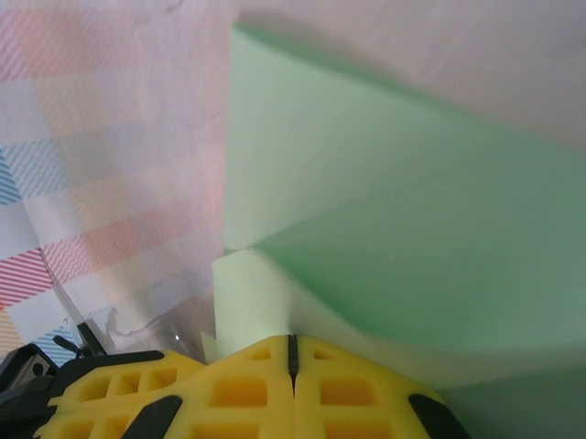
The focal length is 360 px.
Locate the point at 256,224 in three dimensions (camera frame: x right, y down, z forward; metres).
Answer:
(-0.008, 0.001, 0.089)

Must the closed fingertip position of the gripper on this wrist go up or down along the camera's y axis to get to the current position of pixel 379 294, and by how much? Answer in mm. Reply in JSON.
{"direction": "up", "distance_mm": 21}

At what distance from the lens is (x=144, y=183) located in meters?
0.136

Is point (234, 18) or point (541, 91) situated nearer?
point (541, 91)

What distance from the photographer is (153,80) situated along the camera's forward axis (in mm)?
103

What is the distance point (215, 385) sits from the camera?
0.221 ft

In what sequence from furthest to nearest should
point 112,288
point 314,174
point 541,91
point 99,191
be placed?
point 112,288 → point 99,191 → point 314,174 → point 541,91

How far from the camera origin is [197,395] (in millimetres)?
63

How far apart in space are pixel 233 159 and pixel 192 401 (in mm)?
53

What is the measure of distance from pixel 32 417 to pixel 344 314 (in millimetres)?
119

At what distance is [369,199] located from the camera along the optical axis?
0.202 ft

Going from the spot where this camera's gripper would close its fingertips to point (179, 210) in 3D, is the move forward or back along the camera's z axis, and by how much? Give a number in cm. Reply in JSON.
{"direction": "forward", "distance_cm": 2.8}

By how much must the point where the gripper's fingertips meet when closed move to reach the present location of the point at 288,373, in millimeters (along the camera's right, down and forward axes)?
(-1, -5, -23)

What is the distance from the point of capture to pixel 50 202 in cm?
32.1

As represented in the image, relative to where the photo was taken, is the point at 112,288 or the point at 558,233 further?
the point at 112,288

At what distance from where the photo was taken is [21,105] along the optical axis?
26.2 centimetres

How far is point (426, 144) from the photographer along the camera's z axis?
5.1 cm

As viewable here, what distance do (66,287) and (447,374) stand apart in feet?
1.778

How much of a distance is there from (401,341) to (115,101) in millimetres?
123

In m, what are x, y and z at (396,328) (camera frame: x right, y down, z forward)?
(0.020, 0.020, 0.068)

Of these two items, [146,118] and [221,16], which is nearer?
[221,16]

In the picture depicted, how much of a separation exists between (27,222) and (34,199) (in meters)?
0.222

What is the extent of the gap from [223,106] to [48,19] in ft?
0.404

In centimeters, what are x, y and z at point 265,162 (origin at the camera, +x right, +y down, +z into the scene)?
(-0.5, -1.3, 7.8)

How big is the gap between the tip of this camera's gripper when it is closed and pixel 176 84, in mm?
78

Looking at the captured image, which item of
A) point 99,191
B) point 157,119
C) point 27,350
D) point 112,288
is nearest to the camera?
point 157,119

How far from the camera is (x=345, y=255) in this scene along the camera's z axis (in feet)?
0.231
